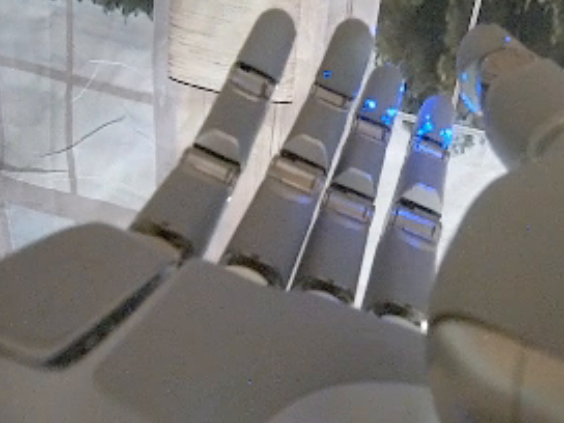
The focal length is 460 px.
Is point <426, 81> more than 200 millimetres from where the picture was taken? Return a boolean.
true
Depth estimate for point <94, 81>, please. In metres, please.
around 0.467 metres
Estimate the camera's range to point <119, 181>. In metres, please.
around 0.502 metres
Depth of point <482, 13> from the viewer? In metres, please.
around 0.329 metres
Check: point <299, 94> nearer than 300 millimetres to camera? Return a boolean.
false
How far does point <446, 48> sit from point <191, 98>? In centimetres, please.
around 23.1 centimetres
